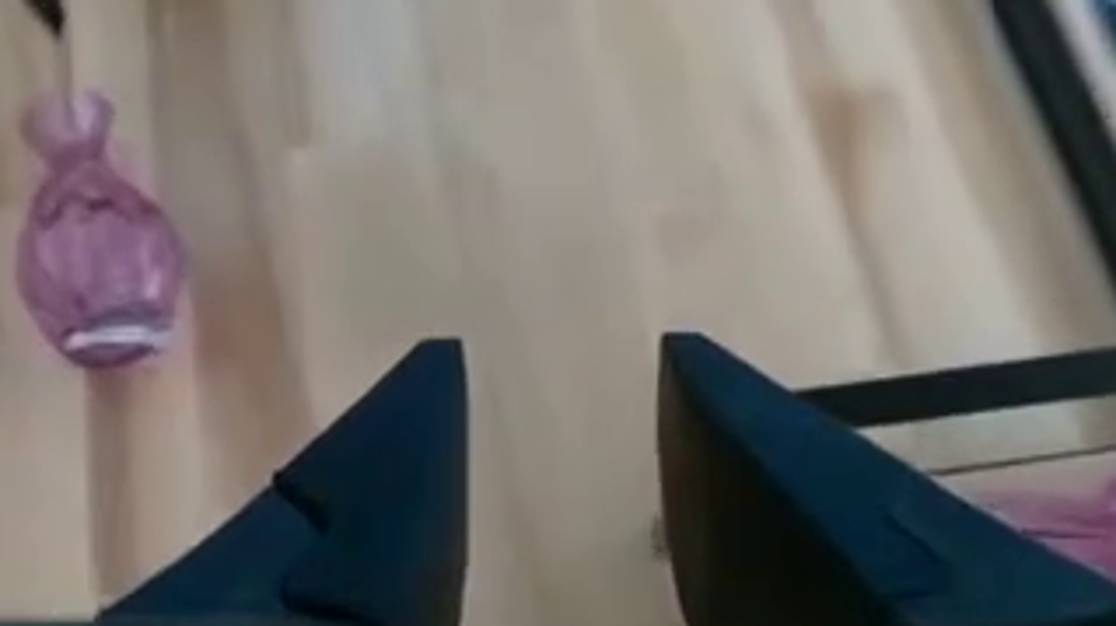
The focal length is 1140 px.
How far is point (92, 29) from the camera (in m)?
0.511
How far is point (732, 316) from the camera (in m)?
0.450
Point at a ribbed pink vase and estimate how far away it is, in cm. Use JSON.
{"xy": [103, 253], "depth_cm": 40.9}
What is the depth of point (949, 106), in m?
0.486
